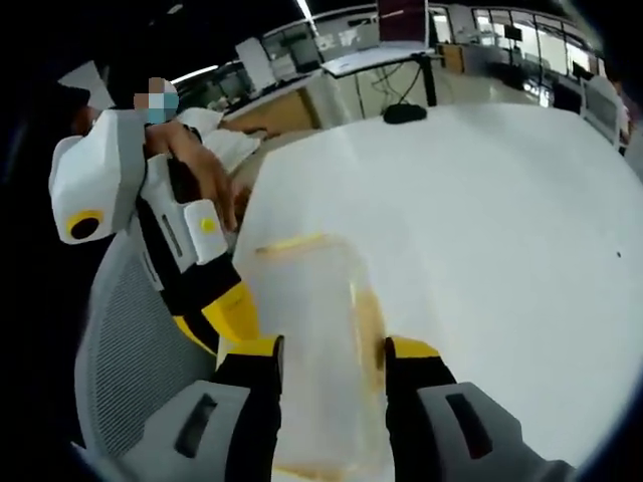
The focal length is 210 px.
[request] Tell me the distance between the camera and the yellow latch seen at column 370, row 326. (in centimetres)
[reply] Approximately 18.0 centimeters.
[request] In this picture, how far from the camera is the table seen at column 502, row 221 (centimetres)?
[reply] Approximately 18.6 centimeters.
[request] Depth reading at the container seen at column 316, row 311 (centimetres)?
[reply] Approximately 20.6 centimeters.
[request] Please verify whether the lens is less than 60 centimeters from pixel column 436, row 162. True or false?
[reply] True.
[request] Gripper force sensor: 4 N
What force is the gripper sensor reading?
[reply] The gripper force sensor reads 4 N.
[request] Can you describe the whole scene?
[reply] Two gripper fingers with yellow tips reach toward a clear container with yellow edges on a large white table. On the left, a person wearing a face mask holds another white, black and yellow gripper device. Behind them is an office-like room with desks, cables and windows.
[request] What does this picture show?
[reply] A gripper with yellow-tipped fingers is over a clear container with yellow edges on a white table, with another handheld gripper device beside it.
